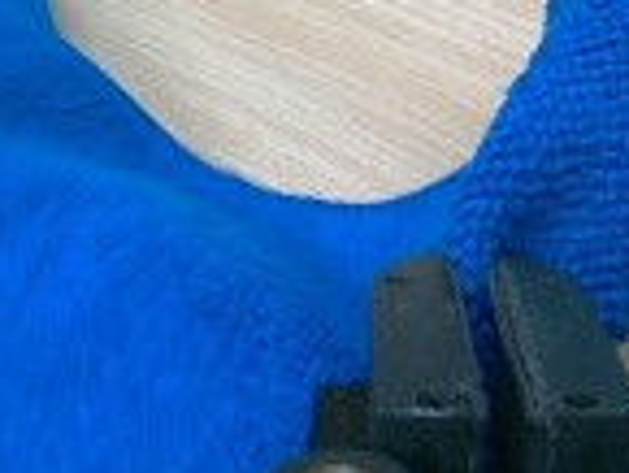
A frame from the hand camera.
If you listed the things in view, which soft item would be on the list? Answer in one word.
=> Towel
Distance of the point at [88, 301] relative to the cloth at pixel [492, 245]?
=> 6.5 centimeters.
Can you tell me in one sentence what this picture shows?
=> A dark two-fingered gripper is over a bright blue, textured cloth, with a pale wood-grain surface showing at the top.
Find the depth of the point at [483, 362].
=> 9.6 centimeters.
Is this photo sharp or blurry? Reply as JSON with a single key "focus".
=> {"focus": "blurry"}
